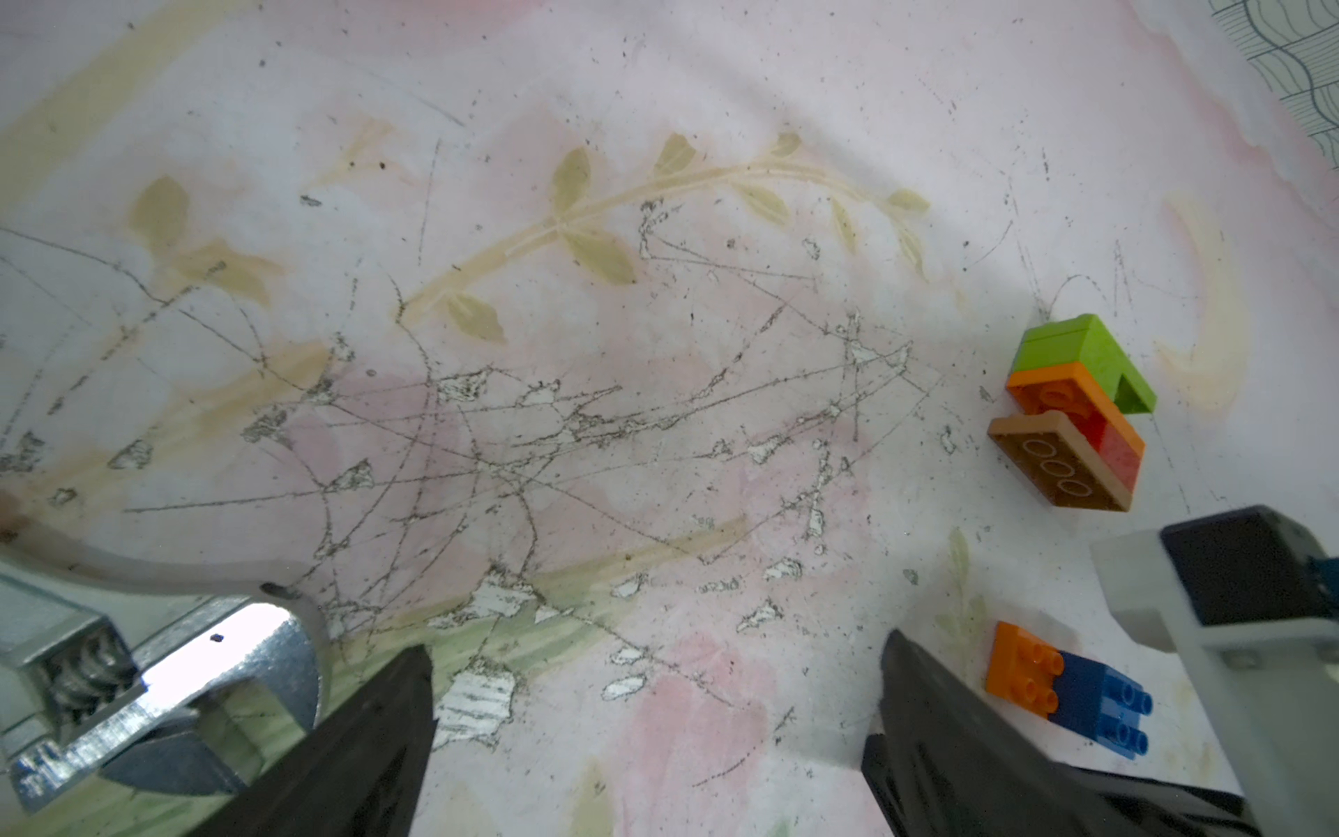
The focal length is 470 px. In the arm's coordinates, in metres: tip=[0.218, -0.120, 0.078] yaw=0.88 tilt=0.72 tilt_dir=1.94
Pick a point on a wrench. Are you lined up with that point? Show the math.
Wrench: at (166, 674)
Where the gripper would land if lowered vertically: (580, 598)
Gap right in the image ≈ -0.098 m
Gap up in the image ≈ -0.005 m
Image right, in the arm's axes = (cos(yaw), sin(yaw)) = (cos(0.88), sin(0.88)) = (0.637, 0.771)
Image up, in the arm's axes = (-sin(yaw), cos(yaw)) = (-0.771, 0.637)
Move = gap right · image right + gap up · image up = -0.098 · (0.637, 0.771) + (-0.005) · (-0.771, 0.637) = (-0.059, -0.079) m
New position = tip + move = (0.218, -0.120) + (-0.059, -0.079) = (0.159, -0.199) m
Distance to move = √((-0.059)² + (-0.079)²) = 0.099 m
Lined up (within 0.02 m)? 0.099 ≥ 0.02, so no
